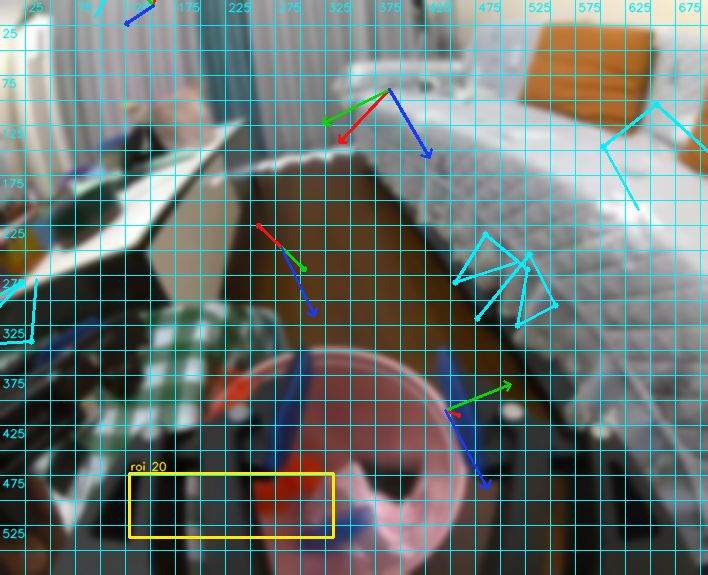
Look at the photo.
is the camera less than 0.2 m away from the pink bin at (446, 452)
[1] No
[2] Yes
[1]
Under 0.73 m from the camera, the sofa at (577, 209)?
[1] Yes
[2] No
[1]
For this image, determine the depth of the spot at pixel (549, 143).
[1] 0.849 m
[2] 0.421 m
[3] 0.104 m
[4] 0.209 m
[2]
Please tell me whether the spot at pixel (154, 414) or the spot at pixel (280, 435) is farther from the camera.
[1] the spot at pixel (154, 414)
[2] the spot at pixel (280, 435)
[1]
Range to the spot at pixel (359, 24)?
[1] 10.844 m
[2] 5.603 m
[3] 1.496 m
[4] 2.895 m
[3]
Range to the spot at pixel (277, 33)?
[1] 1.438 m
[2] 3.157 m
[1]
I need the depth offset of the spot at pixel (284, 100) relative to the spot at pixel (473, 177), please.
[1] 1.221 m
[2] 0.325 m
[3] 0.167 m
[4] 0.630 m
[1]
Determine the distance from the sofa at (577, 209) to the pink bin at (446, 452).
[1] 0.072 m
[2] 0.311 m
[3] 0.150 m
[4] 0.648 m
[2]
